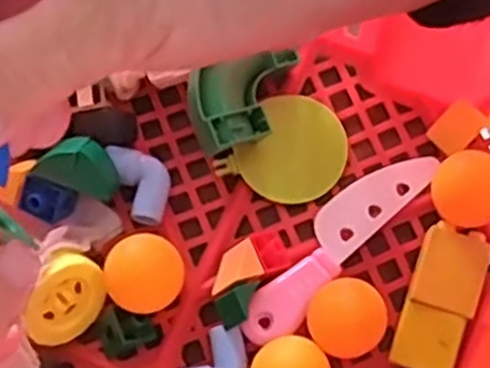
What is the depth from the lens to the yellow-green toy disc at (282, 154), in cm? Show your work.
Edges: (327, 106), (258, 195)
Real span parallel to the image plane ≈ 5.9 cm
Apparent span = √((327 - 258)² + (195 - 106)²) = 113 px
Focal length ≈ 790 px
Depth = focal length × real span / apparent span = 790 × 5.9 / 113 = 41.2 cm
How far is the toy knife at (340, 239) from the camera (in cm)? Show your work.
Edges: (422, 157), (252, 342)
Real span parallel to the image plane ≈ 12.5 cm
Apparent span = √((422 - 252)² + (342 - 157)²) = 251 px
Depth = focal length × real span / apparent span = 790 × 12.5 / 251 = 39.3 cm
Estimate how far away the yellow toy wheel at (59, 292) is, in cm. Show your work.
Edges: (83, 254), (47, 346)
Real span parallel to the image plane ≈ 4.6 cm
Apparent span = √((83 - 47)² + (346 - 254)²) = 99 px
Depth = focal length × real span / apparent span = 790 × 4.6 / 99 = 36.7 cm
